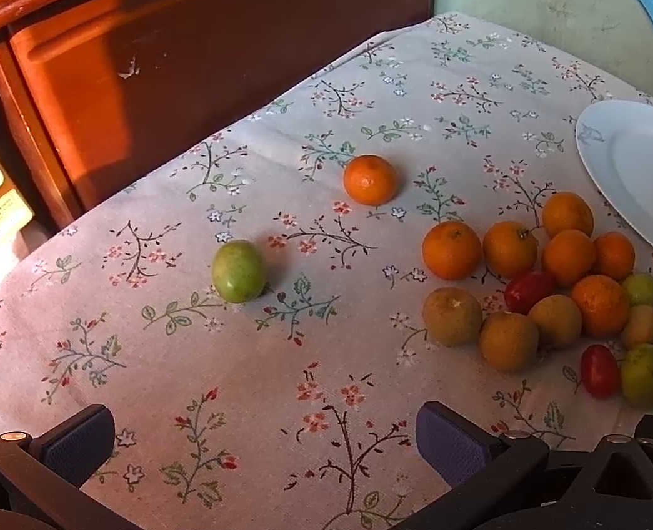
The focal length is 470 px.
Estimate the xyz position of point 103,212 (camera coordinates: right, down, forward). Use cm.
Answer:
(-14.6, -3.6, 28.2)

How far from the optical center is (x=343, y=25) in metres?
0.391

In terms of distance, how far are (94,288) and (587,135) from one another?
1.173ft

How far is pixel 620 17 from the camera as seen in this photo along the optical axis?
0.348 meters

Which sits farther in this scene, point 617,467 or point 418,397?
point 418,397

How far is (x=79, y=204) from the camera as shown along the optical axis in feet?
0.970

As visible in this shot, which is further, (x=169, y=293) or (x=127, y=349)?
(x=169, y=293)

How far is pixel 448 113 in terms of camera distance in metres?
0.348

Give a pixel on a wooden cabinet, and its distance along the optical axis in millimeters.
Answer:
(203, 26), 286 millimeters

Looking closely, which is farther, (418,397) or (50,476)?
(418,397)

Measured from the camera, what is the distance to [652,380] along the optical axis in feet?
0.569

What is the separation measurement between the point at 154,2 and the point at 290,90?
0.147 metres

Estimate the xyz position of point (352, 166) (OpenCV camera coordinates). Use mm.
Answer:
(16, -57, 271)

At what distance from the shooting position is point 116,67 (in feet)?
0.835

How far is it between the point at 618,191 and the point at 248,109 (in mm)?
286

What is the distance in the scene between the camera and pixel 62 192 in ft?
0.920

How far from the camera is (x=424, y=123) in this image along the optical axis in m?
0.339

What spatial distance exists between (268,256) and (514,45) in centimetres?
36.3
